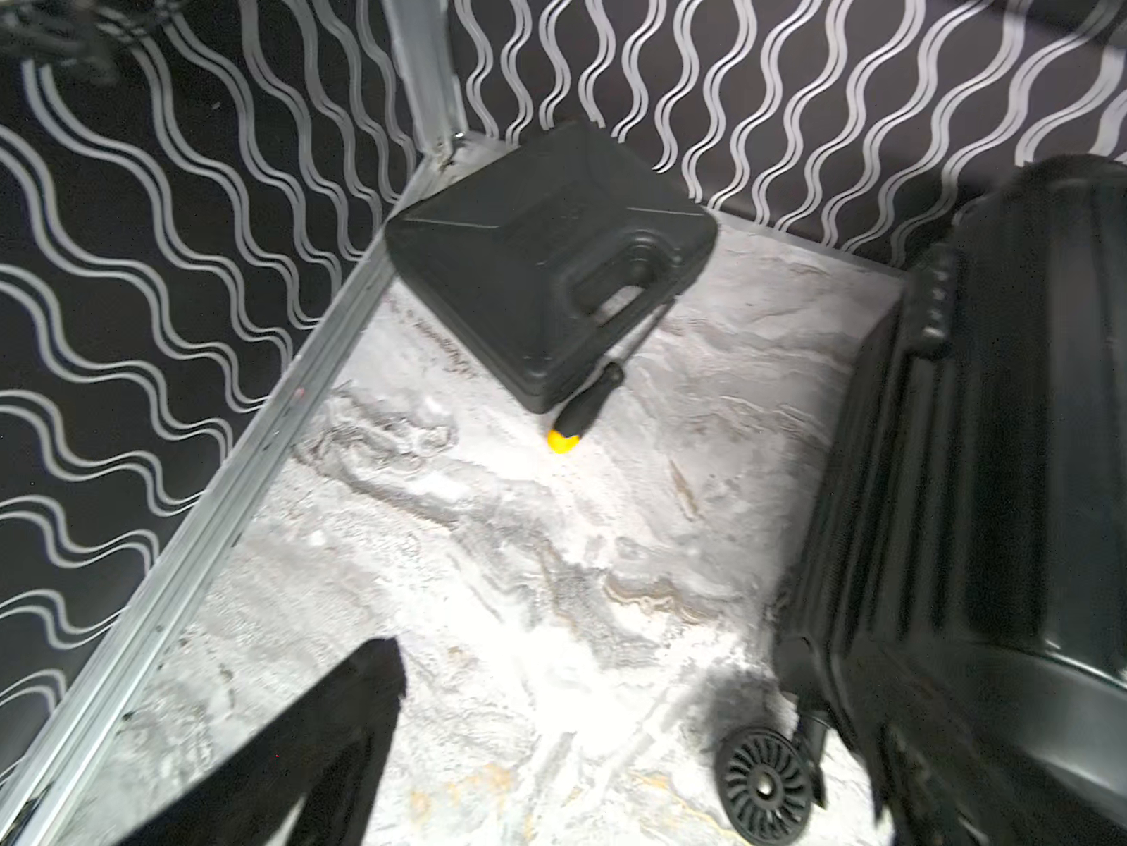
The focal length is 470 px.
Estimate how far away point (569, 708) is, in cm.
30.7
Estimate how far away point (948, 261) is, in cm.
29.7
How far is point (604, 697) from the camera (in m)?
0.313
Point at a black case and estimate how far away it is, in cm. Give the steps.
Pixel: (566, 224)
Endpoints: (484, 168), (631, 328)
Apparent size = √((631 − 484)² + (328 − 168)²) = 217 px
Actual size ≈ 18.7 cm
Distance = focal length × actual size ÷ apparent size = 470 × 18.7 ÷ 217 = 40.5 cm
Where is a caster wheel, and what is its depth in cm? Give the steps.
Pixel: (759, 768)
Endpoints: (721, 800), (808, 772)
Apparent size = √((808 − 721)² + (800 − 772)²) = 91 px
Actual size ≈ 5.6 cm
Distance = focal length × actual size ÷ apparent size = 470 × 5.6 ÷ 91 = 28.9 cm
